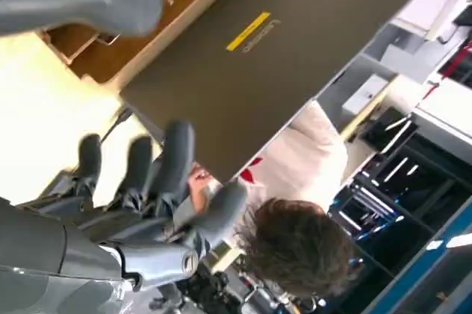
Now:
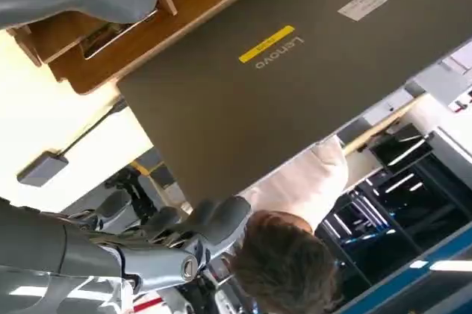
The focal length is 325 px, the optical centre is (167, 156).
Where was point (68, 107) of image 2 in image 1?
[78, 122]
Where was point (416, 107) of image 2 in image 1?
[392, 90]
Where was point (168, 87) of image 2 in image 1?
[168, 84]
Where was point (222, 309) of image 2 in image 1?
out of view
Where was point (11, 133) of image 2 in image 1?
[29, 154]
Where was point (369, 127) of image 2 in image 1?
[354, 117]
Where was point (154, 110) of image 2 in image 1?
[160, 105]
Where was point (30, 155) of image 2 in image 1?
[47, 176]
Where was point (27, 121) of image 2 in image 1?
[42, 141]
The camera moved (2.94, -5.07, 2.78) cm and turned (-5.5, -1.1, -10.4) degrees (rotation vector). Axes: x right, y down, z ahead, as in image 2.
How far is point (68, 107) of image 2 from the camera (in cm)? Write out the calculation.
Match in image 1: (78, 122)
Lens distortion: small
Corrected for the turn = (78, 122) rotated by (5.5, 1.1, 10.4) degrees = (94, 75)
Shift in y = 75 - 107 = -32 px
Pixels from centre = 75 - 156 = -81 px
Depth = (focal length * move down - pixels from centre * move ahead) / shift = (325 * (-5.07) - (-81) * 2.78) / (-32) = (-1647.75 - (-225.18)) / (-32) = -1422.57 / (-32) = 44.5 cm
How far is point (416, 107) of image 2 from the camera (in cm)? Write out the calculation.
Match in image 1: (392, 90)
Lens distortion: small
Corrected for the turn = (392, 90) rotated by (5.5, 1.1, 10.4) degrees = (417, 100)
Shift in y = 100 - 107 = -7 px, too small to triangulate
Depth: about 235.3 cm
